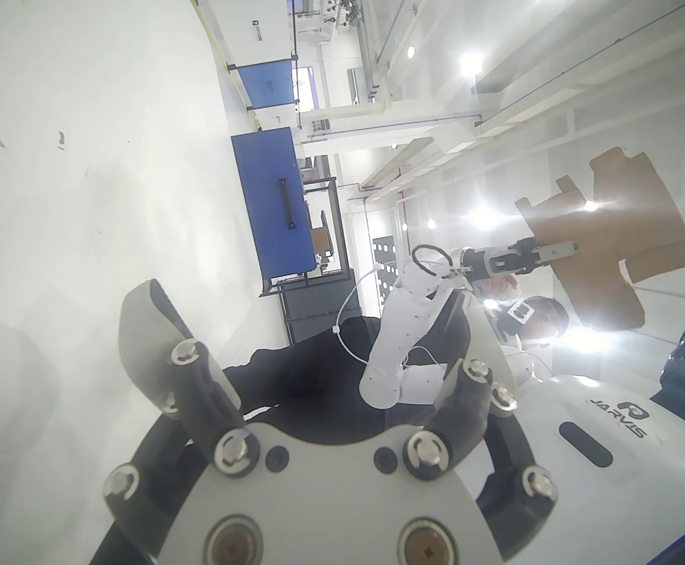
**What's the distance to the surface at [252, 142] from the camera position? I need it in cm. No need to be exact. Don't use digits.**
sixty-seven centimetres

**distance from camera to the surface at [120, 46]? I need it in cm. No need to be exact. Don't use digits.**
twenty-one centimetres

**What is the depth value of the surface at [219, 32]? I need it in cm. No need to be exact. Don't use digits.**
three hundred nineteen centimetres

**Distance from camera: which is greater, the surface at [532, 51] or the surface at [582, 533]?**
the surface at [532, 51]

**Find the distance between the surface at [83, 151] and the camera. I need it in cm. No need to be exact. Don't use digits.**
fifteen centimetres

